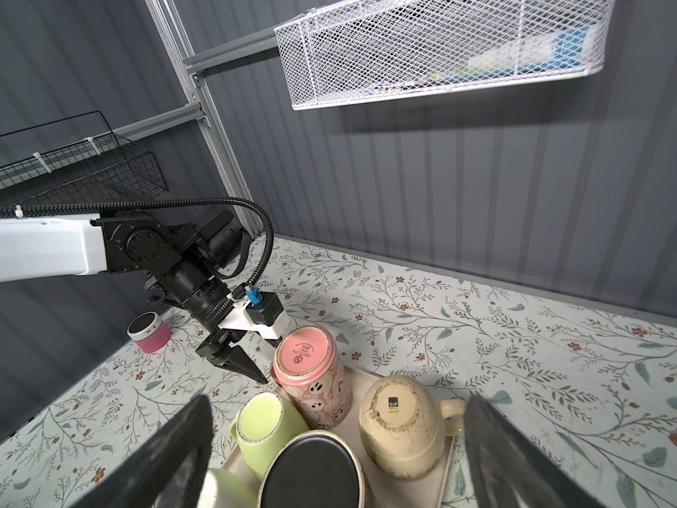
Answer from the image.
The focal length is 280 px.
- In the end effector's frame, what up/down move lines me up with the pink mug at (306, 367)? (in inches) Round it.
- 8in down.
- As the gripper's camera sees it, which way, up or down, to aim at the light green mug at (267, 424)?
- Down.
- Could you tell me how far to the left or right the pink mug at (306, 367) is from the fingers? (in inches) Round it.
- 2in to the left.
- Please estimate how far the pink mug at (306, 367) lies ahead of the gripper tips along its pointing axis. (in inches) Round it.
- About 8in.
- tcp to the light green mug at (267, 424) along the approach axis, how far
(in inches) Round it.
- About 6in.
